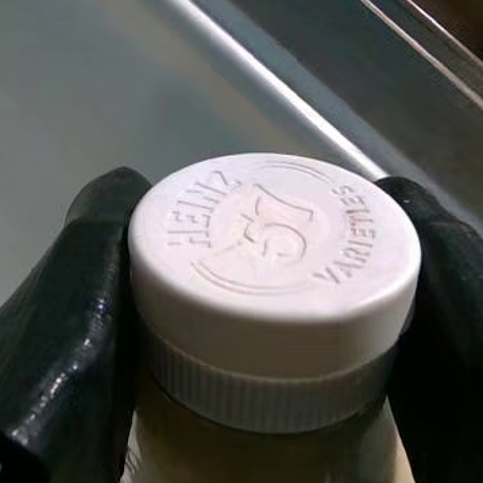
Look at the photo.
(1) Tell me if the white cap would slide into a 6 cm opening without touching the sides. Answer yes or no.
Solution: Yes
(2) How far off is the white cap from whoever took this picture?
Solution: 6.5 cm from the camera.
